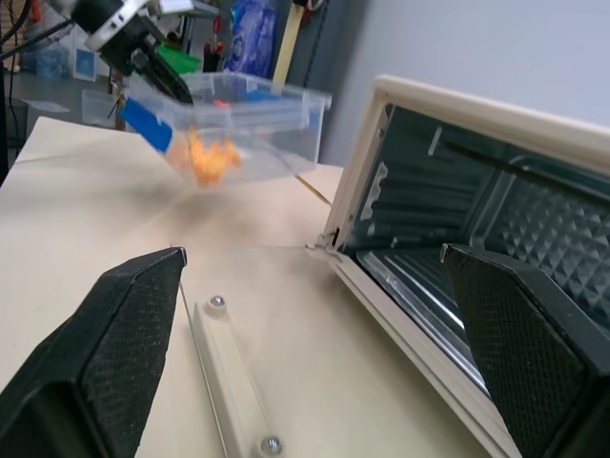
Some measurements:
Nearer to camera: point (190, 136), or point (150, 195)? point (190, 136)
Point (556, 135) or point (559, 414): which one is nearer the camera? point (559, 414)
How much further away from here is point (274, 325) than point (583, 388)? approx. 24.8 cm
What's the as-the-crow-flies distance from point (559, 414) to point (274, 325)? approx. 25.6 cm
How distant is point (583, 388) from point (149, 355)? approx. 7.7 cm
What's the depth to point (149, 355)? approx. 7.7 cm
What's the straight distance from point (150, 195) over to point (556, 135)? approx. 41.0 cm
